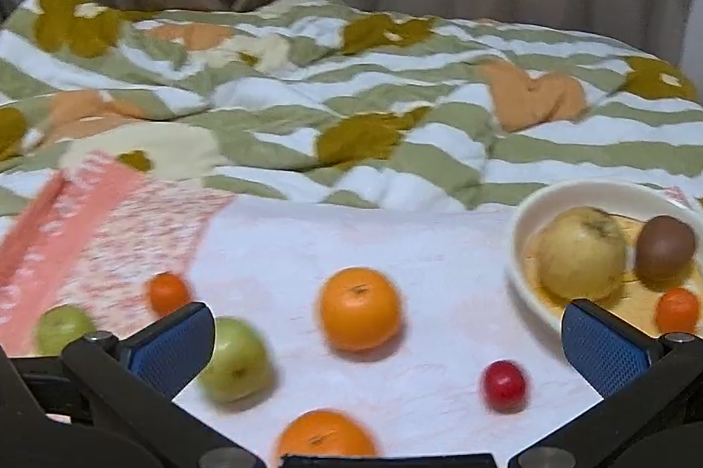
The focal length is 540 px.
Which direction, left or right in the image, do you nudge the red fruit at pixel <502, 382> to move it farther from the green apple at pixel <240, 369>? Right.
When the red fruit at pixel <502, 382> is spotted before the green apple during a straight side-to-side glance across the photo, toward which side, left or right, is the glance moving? Left.
